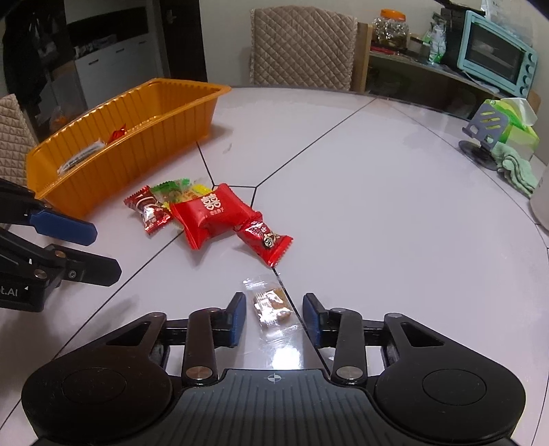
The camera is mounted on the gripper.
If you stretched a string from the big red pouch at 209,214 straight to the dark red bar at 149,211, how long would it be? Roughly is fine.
70 millimetres

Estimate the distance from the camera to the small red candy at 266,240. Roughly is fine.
192 millimetres

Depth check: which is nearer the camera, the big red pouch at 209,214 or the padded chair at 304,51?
the big red pouch

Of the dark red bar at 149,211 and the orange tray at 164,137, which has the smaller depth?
the dark red bar

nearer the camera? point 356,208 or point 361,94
point 356,208

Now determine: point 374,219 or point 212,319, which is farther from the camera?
point 374,219

